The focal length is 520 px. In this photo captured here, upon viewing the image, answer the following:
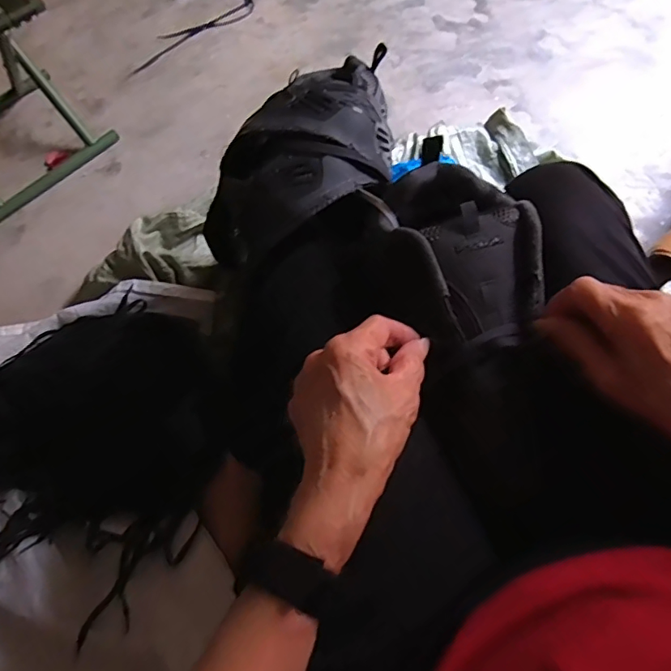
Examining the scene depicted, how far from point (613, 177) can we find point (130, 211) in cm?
93.6

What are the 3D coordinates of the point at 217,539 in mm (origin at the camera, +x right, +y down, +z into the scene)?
(-150, 258, 681)

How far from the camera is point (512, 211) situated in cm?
36.9

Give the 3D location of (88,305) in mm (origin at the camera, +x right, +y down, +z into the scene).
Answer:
(-384, -49, 812)

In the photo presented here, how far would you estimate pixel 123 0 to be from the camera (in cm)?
121.1

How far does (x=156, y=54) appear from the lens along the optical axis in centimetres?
116.0

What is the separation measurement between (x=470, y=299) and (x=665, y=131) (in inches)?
38.79

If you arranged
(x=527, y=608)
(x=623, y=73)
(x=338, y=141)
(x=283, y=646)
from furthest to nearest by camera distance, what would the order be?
(x=623, y=73) > (x=338, y=141) > (x=527, y=608) > (x=283, y=646)

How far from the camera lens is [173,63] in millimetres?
1162

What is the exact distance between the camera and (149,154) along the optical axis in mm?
1072

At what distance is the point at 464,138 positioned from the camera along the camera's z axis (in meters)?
0.950

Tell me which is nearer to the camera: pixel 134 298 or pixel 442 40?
pixel 134 298

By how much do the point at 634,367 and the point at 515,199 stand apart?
162mm

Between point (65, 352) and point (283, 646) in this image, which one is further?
point (65, 352)

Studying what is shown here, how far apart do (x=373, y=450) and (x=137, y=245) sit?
0.633 m

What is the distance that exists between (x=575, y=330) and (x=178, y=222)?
0.661 m

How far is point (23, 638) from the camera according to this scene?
0.659 metres

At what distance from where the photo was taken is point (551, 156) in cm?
95.1

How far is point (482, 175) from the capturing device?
942 millimetres

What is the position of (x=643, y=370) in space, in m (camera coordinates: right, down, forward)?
(0.184, 0.021, 0.309)

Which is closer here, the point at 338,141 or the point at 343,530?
the point at 343,530

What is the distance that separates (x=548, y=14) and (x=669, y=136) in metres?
0.422

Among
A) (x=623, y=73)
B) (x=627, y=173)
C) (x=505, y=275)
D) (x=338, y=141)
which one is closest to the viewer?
(x=505, y=275)
